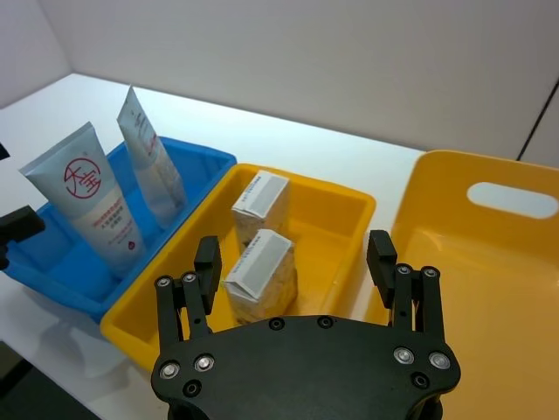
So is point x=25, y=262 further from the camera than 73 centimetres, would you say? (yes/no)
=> No.
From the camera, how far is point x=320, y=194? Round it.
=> 39 centimetres.
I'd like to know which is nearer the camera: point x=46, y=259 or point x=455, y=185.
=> Point x=455, y=185.
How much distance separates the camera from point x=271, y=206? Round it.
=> 32 centimetres.
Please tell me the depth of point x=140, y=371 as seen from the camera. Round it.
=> 33 centimetres.
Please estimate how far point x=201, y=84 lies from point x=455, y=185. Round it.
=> 51 centimetres.
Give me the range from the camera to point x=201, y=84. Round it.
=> 67 centimetres.
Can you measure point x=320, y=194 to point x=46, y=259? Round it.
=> 34 centimetres.
